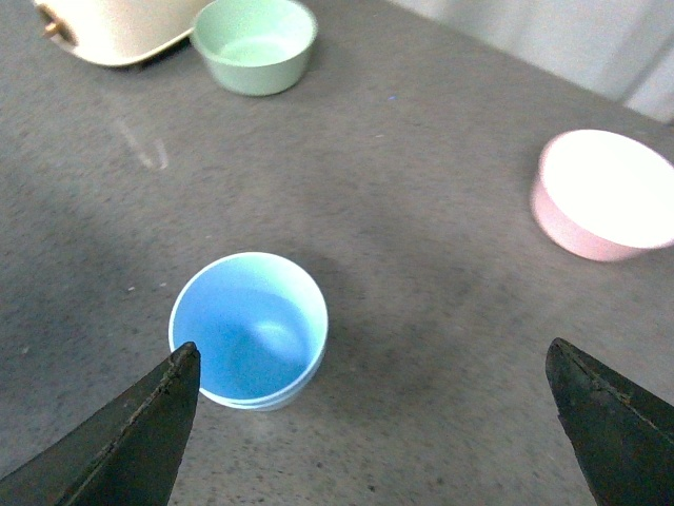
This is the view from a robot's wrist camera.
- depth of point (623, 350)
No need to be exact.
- Around 31 cm
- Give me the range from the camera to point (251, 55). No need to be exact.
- Around 46 cm
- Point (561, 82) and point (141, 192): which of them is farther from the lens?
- Point (561, 82)
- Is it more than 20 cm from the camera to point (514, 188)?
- Yes
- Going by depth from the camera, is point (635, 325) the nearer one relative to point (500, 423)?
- No
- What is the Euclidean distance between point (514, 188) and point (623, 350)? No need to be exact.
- Around 16 cm
